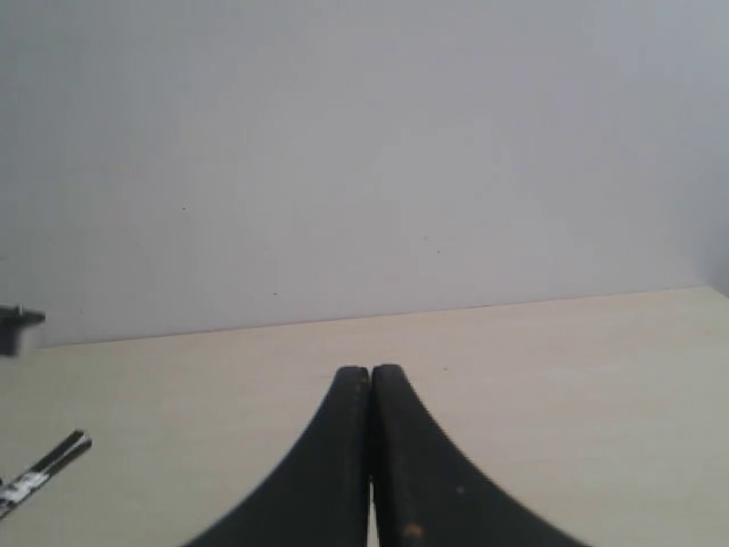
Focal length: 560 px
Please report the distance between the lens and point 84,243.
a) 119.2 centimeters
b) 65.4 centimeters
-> b
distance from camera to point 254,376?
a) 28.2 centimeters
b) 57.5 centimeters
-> b
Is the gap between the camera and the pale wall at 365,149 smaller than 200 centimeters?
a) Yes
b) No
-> a
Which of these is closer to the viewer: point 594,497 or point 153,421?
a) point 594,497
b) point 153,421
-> a
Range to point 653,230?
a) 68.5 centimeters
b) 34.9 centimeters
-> a
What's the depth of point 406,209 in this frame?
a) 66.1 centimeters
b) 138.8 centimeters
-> a
